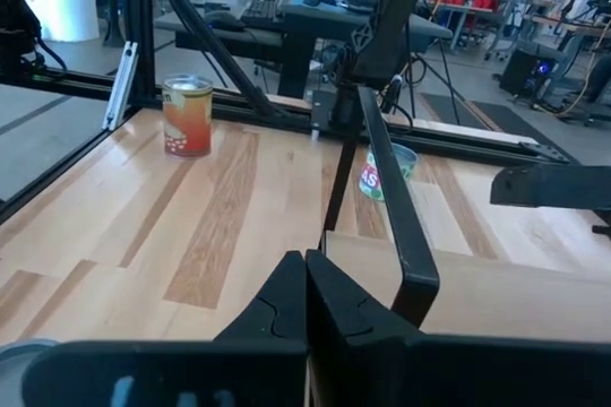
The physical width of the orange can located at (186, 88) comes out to 6.2 cm.
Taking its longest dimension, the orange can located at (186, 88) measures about 11.1 cm.
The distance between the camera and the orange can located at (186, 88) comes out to 47.5 cm.
